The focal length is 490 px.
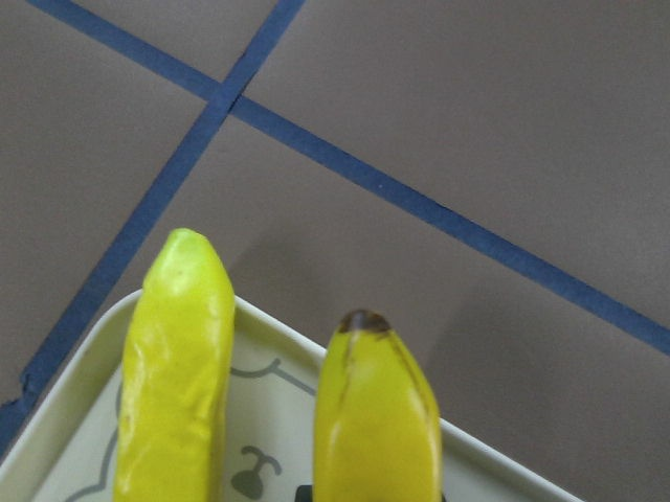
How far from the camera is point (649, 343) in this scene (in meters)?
0.191

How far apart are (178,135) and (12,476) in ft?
0.446

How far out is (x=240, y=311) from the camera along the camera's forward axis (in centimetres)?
17.9

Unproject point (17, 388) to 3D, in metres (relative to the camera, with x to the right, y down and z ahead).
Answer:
(-0.115, 0.049, 0.175)

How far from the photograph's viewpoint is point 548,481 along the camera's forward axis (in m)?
0.173

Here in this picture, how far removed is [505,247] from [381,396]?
0.100m

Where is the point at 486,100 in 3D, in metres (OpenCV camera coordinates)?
(0.065, -0.066, 0.209)

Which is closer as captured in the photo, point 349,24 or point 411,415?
point 411,415

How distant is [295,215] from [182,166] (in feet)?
0.164

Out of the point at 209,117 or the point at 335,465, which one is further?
the point at 209,117

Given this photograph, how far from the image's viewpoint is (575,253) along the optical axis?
0.197 m

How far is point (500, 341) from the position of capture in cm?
18.8

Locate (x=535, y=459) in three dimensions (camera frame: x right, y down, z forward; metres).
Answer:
(0.074, 0.076, 0.179)

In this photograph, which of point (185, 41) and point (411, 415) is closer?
point (411, 415)

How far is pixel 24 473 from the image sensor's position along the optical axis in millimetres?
163

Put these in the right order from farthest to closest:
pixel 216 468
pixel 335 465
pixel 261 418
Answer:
pixel 261 418
pixel 216 468
pixel 335 465

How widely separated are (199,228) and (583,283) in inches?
6.07

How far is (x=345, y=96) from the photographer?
0.677ft

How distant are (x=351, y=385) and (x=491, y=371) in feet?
0.273

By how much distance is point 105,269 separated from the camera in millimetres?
186

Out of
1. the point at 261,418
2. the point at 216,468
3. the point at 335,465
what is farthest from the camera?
the point at 261,418

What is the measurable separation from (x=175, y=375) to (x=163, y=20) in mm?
156

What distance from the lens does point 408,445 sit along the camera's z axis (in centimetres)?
12.1
